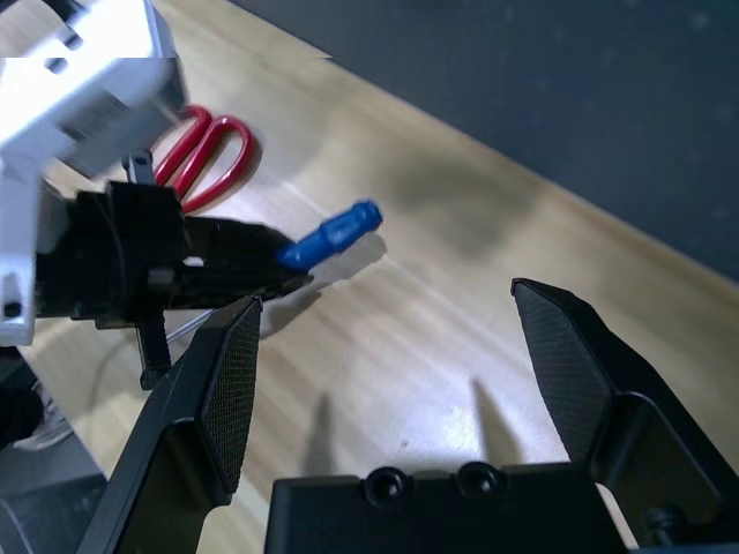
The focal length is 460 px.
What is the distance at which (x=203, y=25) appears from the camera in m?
0.356

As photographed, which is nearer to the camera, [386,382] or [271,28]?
[386,382]

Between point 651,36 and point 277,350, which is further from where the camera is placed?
point 277,350

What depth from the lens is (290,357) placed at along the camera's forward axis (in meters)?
0.258

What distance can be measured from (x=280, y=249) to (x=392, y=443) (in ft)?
0.378

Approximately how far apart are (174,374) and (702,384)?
24.5cm

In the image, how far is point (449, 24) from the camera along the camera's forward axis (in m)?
0.238

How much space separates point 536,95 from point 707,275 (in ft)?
0.433

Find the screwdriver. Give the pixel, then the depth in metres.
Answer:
(331,233), 0.238 metres

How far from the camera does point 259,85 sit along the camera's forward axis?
32.7 cm

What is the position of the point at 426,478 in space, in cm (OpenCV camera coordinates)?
(0.9, 2.9, 6.5)

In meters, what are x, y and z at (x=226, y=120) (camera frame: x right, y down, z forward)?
(-0.093, -0.107, 0.310)

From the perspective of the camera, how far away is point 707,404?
217 millimetres

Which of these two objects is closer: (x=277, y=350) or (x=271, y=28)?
(x=277, y=350)

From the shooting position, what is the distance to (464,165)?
0.282 meters

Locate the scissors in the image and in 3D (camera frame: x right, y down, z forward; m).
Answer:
(208, 144), at (-0.106, -0.091, 0.311)

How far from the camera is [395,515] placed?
6.0cm

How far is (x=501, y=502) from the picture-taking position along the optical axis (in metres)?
0.062

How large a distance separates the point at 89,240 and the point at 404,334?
158mm
